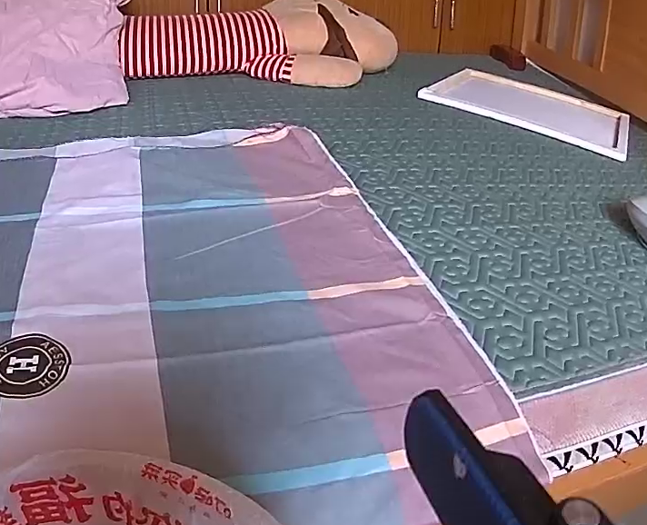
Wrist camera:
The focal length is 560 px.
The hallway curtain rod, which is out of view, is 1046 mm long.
**Question:** Estimate, in the real 3D scene, the distance from the pink pillow at (14, 52) to the green mattress cover at (504, 233). Answer in centimeters. Number only.
**Answer:** 96.9

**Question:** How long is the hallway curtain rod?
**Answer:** 1046 mm

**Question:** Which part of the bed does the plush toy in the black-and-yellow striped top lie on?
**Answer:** The plush toy's top is striped red and white, not black and yellow, and it lies at the far side of the bed.

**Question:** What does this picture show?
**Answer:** A bed with a quilted green cover holds a partly spread striped cloth, a plush toy in a striped top, a pink item and a white rectangular frame.

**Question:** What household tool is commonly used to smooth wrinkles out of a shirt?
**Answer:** A clothes iron

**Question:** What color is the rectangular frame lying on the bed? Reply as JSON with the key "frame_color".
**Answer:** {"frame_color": "white"}

